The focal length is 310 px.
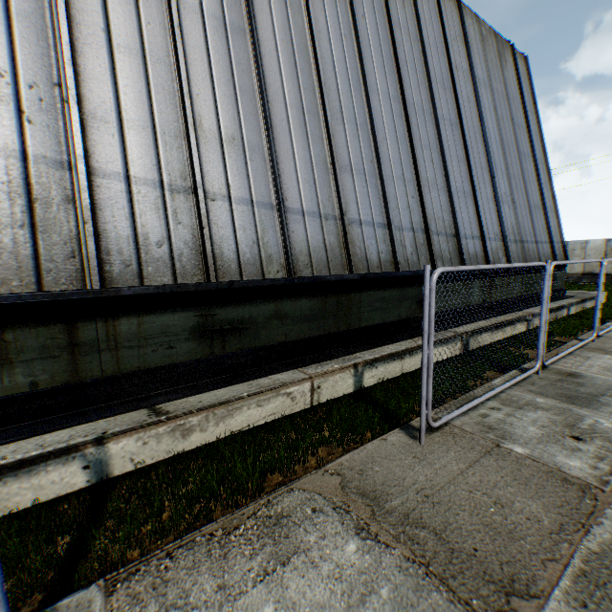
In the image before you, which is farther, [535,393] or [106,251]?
[535,393]

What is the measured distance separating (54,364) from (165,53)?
4.77 metres

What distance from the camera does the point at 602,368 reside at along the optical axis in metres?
6.21

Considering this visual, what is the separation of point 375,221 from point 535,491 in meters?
5.43

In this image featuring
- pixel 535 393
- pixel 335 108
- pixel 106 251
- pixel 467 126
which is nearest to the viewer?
pixel 106 251

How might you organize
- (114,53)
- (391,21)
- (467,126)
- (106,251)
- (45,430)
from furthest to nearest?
(467,126), (391,21), (114,53), (106,251), (45,430)

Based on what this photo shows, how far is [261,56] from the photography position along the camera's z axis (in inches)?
225

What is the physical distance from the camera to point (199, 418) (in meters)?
3.88

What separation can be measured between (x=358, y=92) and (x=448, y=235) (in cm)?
434

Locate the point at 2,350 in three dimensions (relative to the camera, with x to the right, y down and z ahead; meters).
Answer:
(-3.33, 0.49, 3.35)

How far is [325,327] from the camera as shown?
598 cm

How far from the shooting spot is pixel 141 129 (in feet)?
14.3

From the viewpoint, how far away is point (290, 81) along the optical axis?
602 cm

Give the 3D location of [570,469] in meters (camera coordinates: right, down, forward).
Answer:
(2.86, 1.76, 3.31)

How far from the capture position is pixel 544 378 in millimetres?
5801

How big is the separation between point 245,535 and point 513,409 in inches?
165

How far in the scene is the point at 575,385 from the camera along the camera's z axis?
17.8 ft

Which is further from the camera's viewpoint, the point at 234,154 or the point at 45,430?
the point at 234,154

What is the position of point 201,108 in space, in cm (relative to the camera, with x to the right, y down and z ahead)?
(-168, -316, 490)

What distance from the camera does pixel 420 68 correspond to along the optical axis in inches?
348

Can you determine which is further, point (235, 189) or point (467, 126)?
point (467, 126)

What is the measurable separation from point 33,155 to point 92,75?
1.43 meters

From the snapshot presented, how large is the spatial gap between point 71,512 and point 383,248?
258 inches
